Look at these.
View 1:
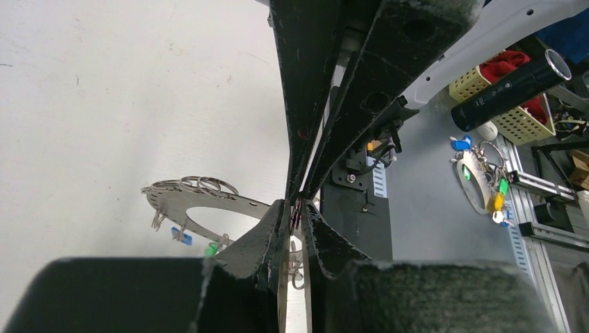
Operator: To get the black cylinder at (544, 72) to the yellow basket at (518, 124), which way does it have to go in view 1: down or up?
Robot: down
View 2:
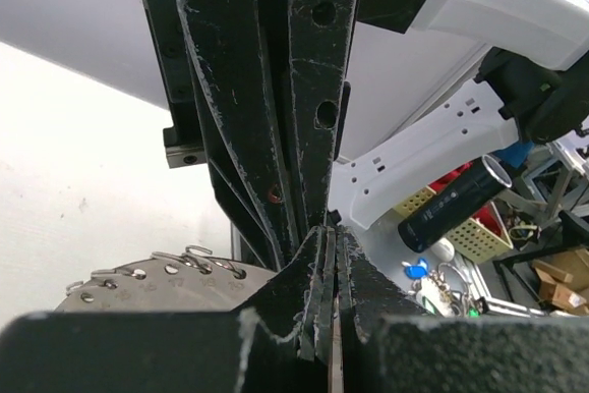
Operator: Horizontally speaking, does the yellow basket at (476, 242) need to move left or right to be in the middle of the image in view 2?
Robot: left
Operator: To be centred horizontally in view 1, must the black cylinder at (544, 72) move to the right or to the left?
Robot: left
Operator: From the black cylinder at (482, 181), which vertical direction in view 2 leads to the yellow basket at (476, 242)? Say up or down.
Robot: down
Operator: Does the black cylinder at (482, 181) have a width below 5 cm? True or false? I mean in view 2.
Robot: false
